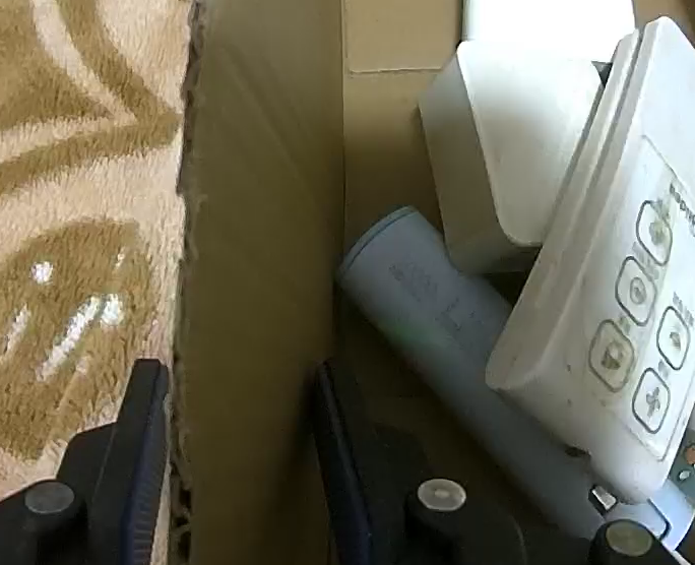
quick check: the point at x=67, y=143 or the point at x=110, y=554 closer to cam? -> point at x=110, y=554
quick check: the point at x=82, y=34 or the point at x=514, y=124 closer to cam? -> point at x=514, y=124
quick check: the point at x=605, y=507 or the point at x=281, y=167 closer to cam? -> point at x=281, y=167
